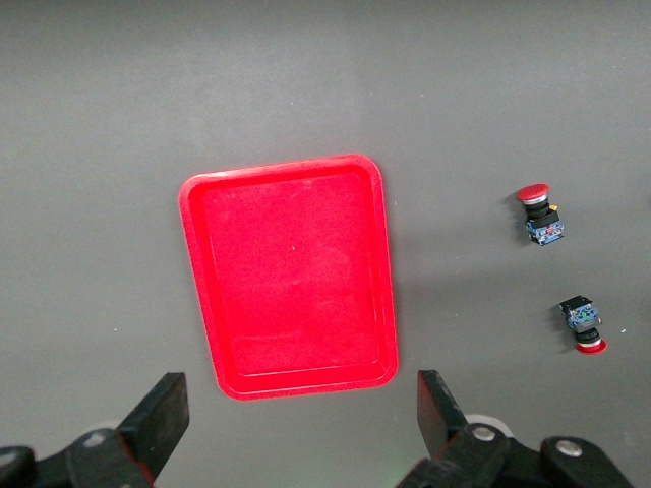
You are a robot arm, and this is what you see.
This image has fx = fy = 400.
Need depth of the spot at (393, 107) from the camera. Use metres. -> The spot at (393, 107) sits about 0.508 metres away.
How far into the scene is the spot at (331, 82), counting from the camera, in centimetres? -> 50.1 centimetres, roughly.
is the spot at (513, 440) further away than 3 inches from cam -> Yes.
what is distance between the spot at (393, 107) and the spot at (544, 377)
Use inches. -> Around 18.2 inches, point to point.
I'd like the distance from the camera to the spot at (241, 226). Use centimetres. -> About 54.2 centimetres from the camera.
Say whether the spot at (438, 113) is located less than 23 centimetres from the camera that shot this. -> No.
